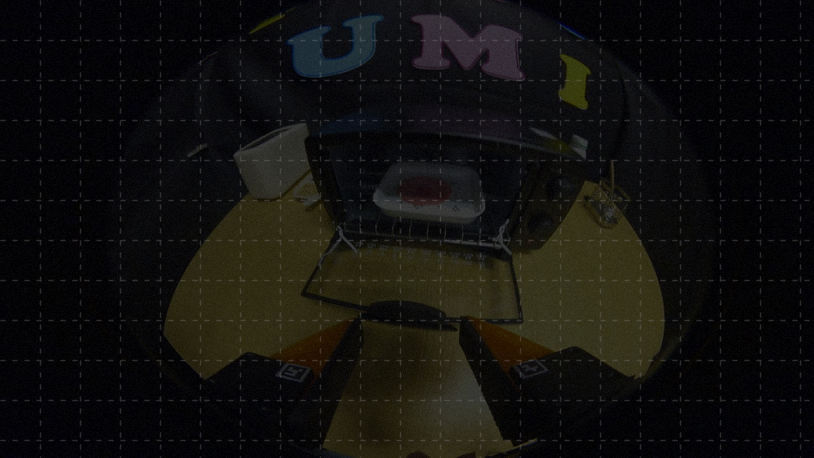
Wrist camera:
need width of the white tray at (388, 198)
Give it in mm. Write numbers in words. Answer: One hundred forty-six millimetres
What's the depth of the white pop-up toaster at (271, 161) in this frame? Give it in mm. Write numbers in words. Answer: Three hundred forty-one millimetres
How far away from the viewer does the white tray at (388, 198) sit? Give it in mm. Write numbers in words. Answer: Two hundred sixty-five millimetres
